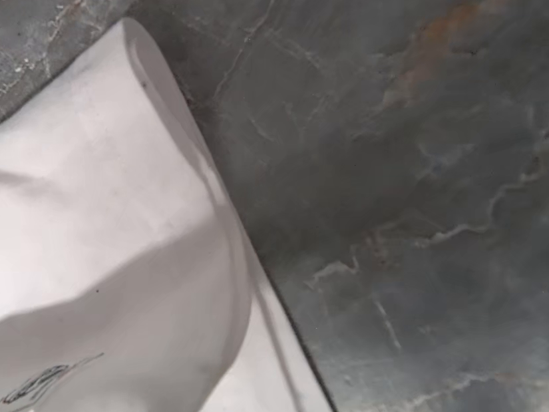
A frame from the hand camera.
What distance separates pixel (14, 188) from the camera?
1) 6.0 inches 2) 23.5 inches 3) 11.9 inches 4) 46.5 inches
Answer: 1
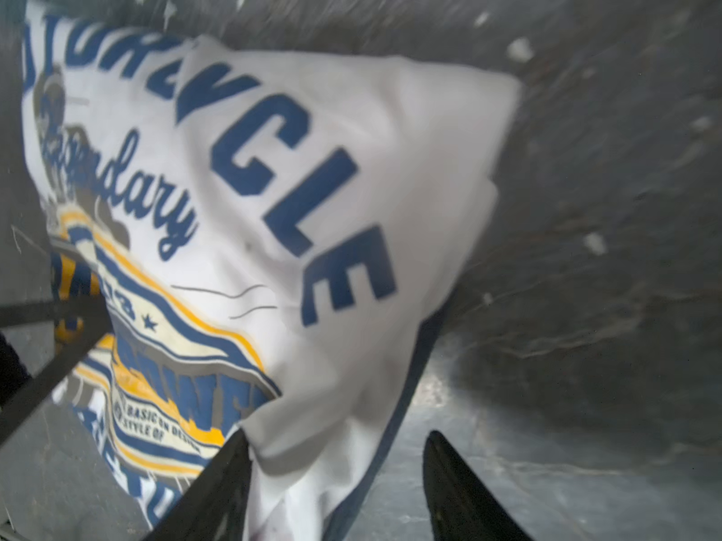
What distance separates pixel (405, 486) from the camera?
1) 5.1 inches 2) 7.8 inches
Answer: 1
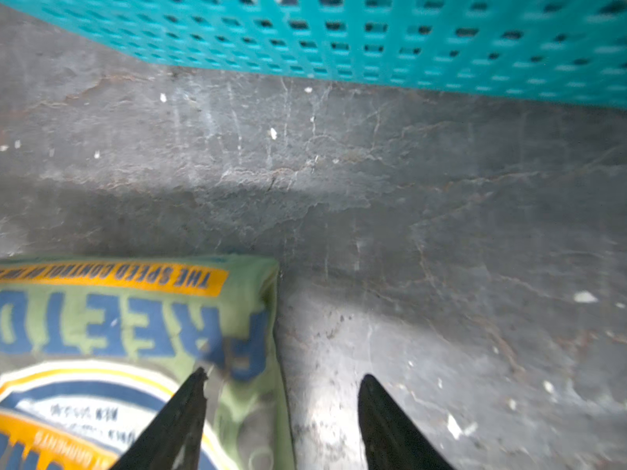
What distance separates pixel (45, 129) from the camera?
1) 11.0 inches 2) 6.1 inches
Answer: 2
